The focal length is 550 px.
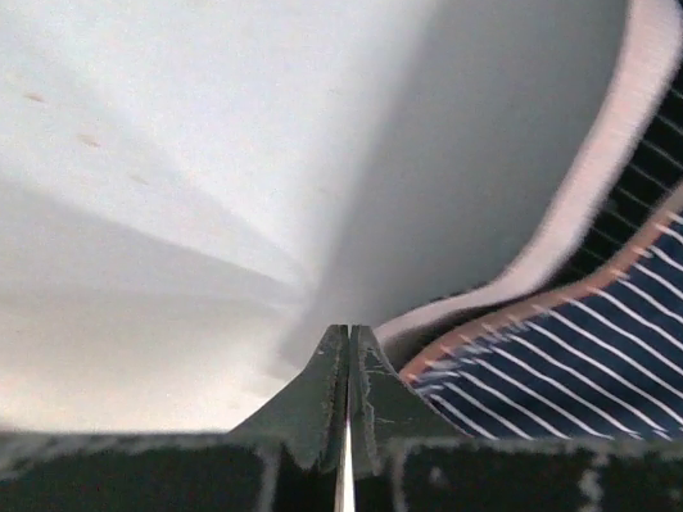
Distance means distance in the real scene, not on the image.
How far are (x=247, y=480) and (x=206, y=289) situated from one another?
13.5 cm

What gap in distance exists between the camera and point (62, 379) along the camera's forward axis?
18.1 centimetres

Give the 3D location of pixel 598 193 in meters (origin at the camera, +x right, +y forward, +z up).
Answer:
(0.066, 0.140, 0.016)

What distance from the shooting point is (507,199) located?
0.491ft

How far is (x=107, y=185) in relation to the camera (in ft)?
0.491

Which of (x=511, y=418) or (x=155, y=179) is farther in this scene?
(x=511, y=418)

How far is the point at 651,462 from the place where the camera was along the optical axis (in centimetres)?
3.2

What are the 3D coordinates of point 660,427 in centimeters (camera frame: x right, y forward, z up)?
(10.8, 18.1, -5.8)

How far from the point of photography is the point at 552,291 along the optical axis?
6.26 inches

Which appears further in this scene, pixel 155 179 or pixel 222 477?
pixel 155 179

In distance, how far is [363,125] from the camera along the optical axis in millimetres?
141

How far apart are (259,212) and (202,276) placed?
27mm

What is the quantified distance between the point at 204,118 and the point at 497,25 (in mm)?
75

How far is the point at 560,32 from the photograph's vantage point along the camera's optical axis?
130mm

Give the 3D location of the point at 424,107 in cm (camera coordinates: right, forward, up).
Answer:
(2.1, 13.9, 3.7)

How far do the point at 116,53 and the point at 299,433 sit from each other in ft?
0.344

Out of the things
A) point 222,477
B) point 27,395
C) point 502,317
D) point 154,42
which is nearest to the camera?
point 222,477

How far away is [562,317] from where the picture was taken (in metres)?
0.163

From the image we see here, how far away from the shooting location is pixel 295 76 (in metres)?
0.136

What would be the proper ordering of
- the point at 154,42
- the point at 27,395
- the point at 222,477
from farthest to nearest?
the point at 27,395 → the point at 154,42 → the point at 222,477

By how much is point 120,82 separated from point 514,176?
0.338 feet

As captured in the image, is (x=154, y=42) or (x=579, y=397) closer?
(x=154, y=42)

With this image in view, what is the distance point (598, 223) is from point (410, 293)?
56mm
